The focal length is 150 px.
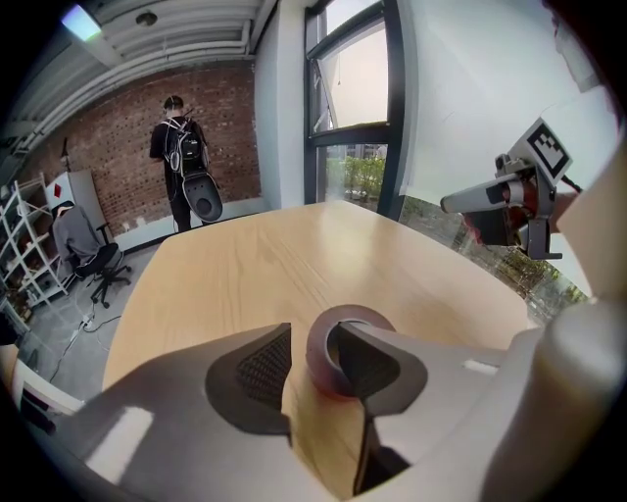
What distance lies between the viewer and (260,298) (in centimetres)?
18.5

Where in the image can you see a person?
(171, 102)

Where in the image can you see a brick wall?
[107,128]

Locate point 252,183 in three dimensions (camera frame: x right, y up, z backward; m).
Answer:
(-0.978, 1.073, -2.168)

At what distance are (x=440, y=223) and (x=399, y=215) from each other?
224 millimetres

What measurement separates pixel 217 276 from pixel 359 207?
0.451 metres

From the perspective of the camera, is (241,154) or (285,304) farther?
(241,154)

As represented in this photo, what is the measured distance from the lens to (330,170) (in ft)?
4.401

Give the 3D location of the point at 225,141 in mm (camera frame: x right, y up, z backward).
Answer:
(-1244, 1554, -1647)

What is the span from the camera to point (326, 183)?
4.771ft

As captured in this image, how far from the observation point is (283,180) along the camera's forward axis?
129.4cm

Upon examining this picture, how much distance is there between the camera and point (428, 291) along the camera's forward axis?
6.98 inches

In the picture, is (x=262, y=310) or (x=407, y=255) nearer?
(x=262, y=310)

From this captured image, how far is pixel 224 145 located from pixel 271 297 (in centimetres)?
247.2

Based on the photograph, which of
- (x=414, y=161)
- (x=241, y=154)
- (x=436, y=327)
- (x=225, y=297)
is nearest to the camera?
(x=436, y=327)

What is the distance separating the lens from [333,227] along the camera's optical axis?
1.154 feet

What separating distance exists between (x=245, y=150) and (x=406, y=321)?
101.41 inches

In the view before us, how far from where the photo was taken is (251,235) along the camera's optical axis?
1.054 ft

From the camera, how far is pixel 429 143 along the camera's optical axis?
0.484 meters
